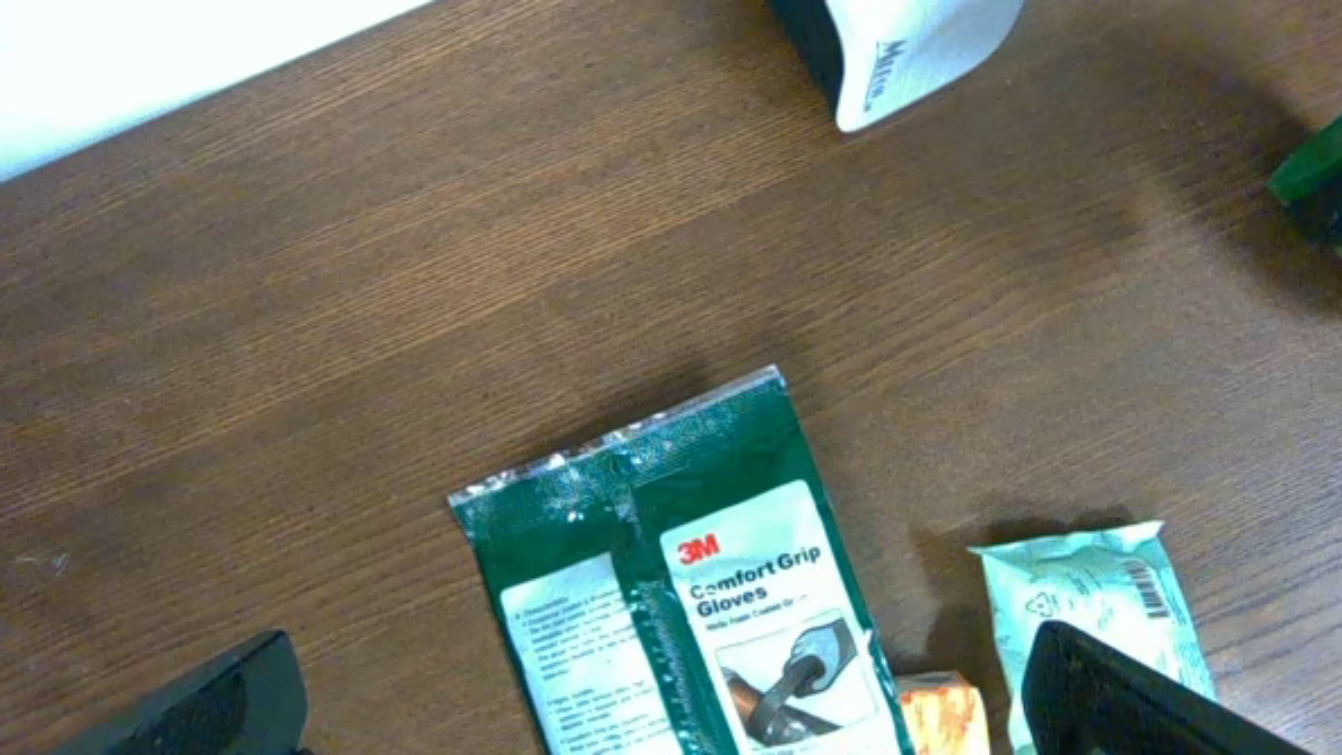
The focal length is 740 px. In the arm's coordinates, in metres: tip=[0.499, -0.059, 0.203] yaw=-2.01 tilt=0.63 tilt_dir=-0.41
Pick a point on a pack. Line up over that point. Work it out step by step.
Pack: pixel (699, 658)
Going straight down, the gripper lands at: (674, 581)
Error right in the image ≈ 0.010 m
Error up in the image ≈ -0.028 m
Image right, in the arm's axes = (cos(yaw), sin(yaw)) = (cos(-2.01), sin(-2.01)) = (-0.425, -0.905)
Image up, in the arm's axes = (-sin(yaw), cos(yaw)) = (0.905, -0.425)
Move = error right × image right + error up × image up = 0.010 × (-0.425, -0.905) + (-0.028) × (0.905, -0.425) = (-0.030, 0.003) m
Target = tip + move = (0.499, -0.059) + (-0.030, 0.003) = (0.469, -0.056) m
Distance to move = √((-0.030)² + 0.003²) = 0.030 m
Lined up before the move (within 0.02 m)? 0.030 ≥ 0.02, so no
